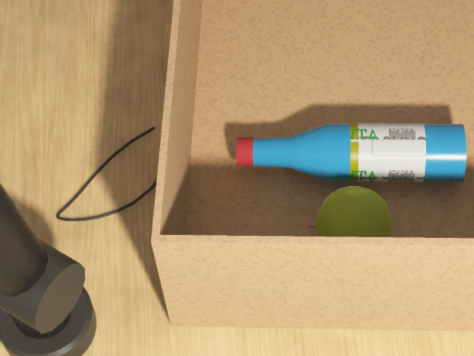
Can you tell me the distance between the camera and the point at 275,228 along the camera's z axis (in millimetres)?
1154

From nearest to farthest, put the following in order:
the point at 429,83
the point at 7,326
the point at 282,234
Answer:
the point at 7,326
the point at 282,234
the point at 429,83

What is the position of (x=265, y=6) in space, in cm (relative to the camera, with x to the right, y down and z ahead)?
(3.3, -20.0, 131.4)

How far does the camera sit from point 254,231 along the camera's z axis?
115.4cm

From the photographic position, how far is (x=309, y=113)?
1.23m

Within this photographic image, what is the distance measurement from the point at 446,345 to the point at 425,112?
27.2 centimetres

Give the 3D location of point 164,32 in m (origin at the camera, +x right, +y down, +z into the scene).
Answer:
(-0.084, -0.169, 1.305)

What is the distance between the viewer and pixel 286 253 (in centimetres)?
96.9

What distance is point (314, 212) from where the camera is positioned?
1.16 meters

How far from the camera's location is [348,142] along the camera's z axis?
113.6 cm

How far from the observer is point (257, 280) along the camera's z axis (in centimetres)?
101.5

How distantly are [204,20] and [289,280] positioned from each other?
412 mm

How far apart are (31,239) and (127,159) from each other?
283mm

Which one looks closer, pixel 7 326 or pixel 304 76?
pixel 7 326

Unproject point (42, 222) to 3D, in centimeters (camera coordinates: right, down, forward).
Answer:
(-20.3, 4.7, 117.6)

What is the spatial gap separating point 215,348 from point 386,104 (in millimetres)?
337

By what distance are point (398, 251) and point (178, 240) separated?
7.35 inches

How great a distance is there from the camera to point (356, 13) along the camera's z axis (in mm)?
1301

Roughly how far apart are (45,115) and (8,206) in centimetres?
37.6

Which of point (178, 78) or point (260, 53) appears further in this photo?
point (260, 53)

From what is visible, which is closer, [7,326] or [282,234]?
[7,326]

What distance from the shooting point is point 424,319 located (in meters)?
1.07

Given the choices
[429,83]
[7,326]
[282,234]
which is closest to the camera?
[7,326]
